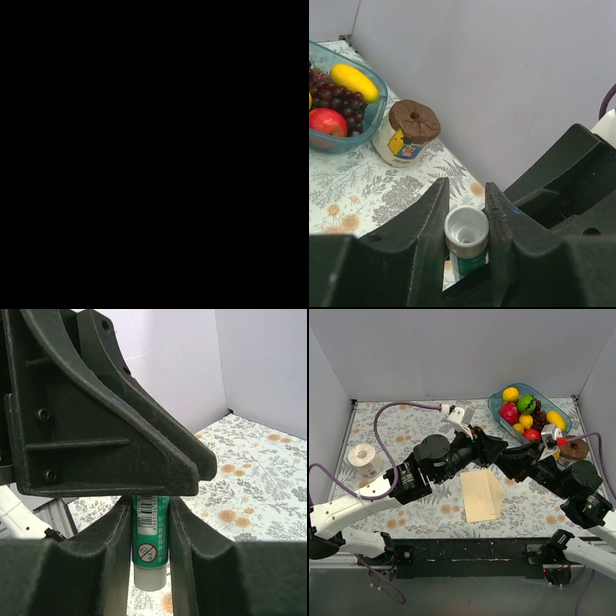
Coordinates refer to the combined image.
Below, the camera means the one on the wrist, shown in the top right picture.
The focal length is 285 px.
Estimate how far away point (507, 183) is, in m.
0.758
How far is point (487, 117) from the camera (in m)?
0.714
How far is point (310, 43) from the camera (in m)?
0.629
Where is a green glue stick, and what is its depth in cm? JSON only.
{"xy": [466, 232], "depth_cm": 11.9}
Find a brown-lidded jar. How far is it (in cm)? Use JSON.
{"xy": [409, 130], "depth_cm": 57.7}
